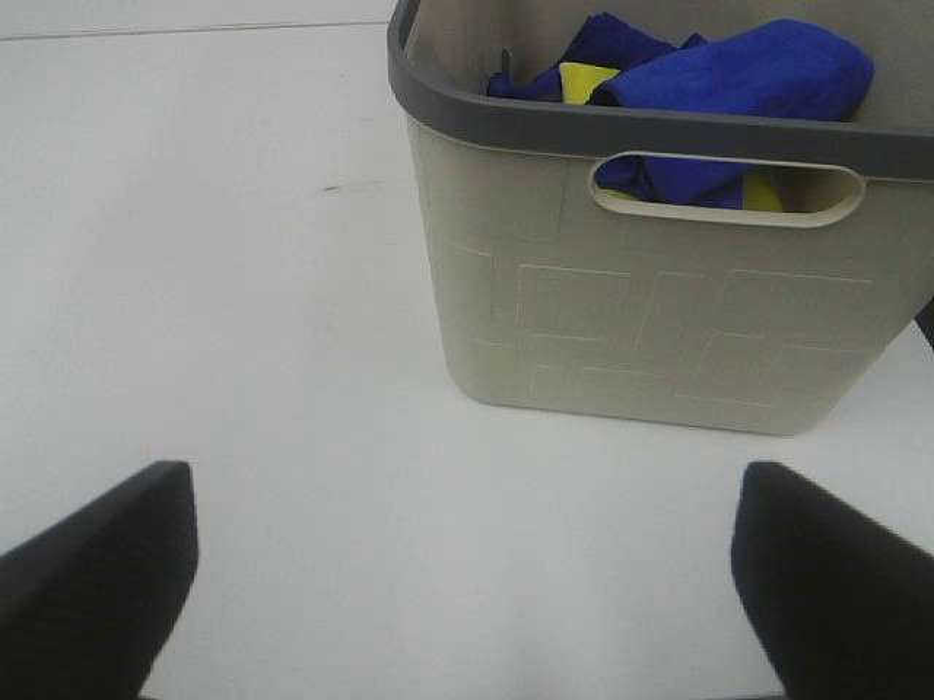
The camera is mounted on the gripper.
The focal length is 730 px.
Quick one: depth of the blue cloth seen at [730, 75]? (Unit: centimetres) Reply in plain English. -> It's 41.1 cm away.
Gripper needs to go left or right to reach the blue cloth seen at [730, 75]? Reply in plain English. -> Should be right.
